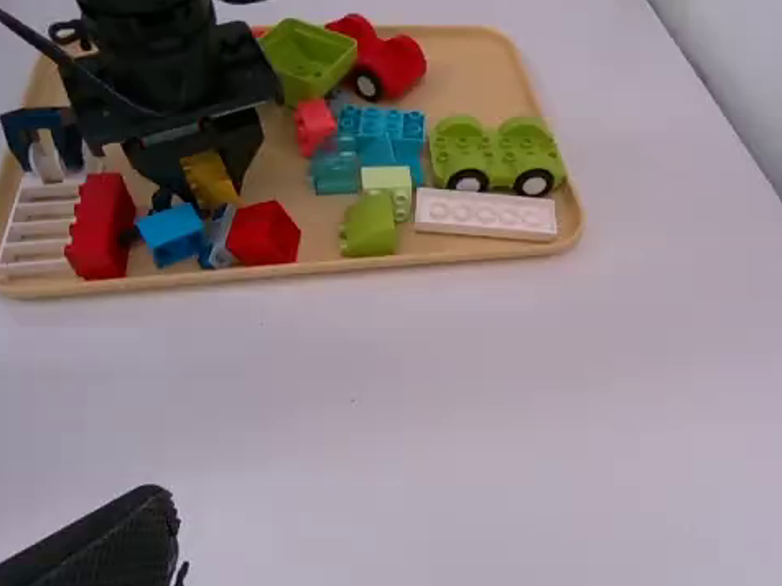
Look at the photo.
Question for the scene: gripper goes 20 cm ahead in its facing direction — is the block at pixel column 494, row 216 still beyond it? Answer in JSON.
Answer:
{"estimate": true}
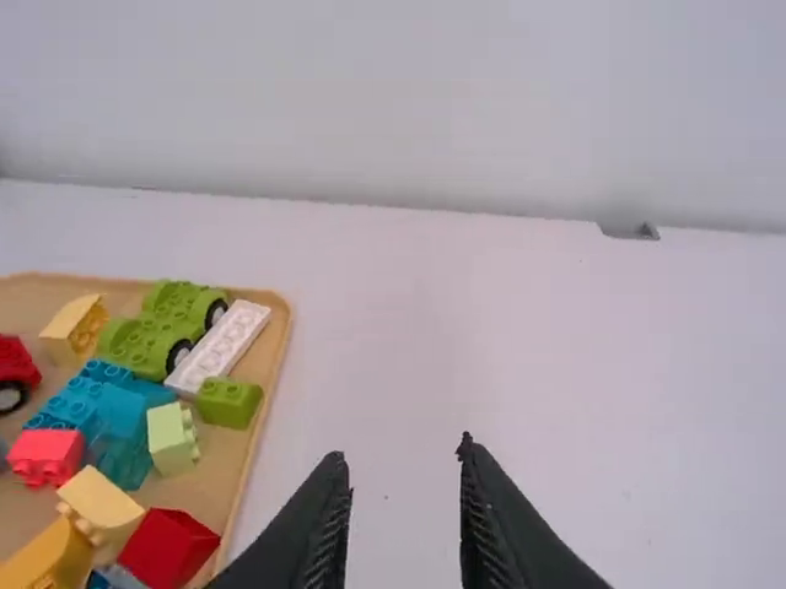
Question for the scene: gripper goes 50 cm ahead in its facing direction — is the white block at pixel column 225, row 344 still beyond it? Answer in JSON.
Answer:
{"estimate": false}
